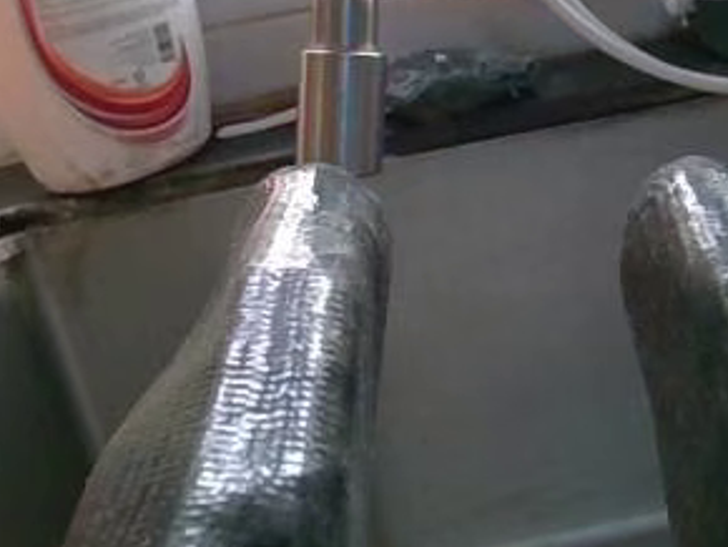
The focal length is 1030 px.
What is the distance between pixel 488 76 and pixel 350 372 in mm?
368

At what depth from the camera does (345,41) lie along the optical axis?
25.9 centimetres

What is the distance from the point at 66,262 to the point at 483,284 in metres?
0.182

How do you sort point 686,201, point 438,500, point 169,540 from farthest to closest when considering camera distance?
point 438,500 > point 686,201 > point 169,540

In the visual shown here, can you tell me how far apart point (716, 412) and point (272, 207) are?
4.2cm

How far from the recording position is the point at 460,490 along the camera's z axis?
0.499 meters

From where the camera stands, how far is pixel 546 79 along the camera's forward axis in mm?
430

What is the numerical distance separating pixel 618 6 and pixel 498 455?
222 millimetres

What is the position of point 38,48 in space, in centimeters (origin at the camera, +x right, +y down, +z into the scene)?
(-13.1, -9.1, 40.3)

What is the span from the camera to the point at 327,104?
0.259 m

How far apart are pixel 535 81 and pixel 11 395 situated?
0.249 metres

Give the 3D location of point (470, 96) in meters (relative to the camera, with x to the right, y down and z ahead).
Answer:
(0.046, -0.077, 0.423)

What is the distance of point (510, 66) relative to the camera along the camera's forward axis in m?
0.428

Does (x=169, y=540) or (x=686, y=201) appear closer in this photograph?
(x=169, y=540)

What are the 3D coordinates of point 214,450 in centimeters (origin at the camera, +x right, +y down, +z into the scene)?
(-0.9, 1.1, 6.3)

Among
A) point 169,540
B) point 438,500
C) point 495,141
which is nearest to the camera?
point 169,540

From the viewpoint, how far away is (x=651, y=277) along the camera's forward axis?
0.295 feet

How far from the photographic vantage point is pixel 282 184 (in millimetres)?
96

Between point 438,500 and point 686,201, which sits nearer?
point 686,201

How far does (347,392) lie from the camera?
0.228ft

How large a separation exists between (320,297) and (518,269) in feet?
1.252

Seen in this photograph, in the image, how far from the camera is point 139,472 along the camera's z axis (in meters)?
0.064
